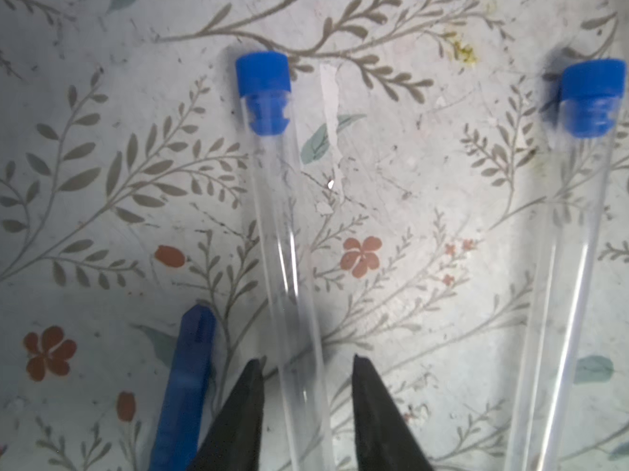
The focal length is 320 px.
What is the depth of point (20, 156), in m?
0.097
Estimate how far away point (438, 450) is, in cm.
11.6
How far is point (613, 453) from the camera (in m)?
0.122
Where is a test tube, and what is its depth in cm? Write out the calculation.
Position in the image: (308, 456)
Opposite edges: (263, 269), (309, 263)
Span in pixels = √((309 - 263)² + (269 - 263)²) = 46 px
Actual span ≈ 1.5 cm
Distance from the camera = focal length × actual span / span in pixels = 320 × 1.5 / 46 = 10.4 cm
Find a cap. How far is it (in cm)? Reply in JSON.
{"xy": [592, 85], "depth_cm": 9.7}
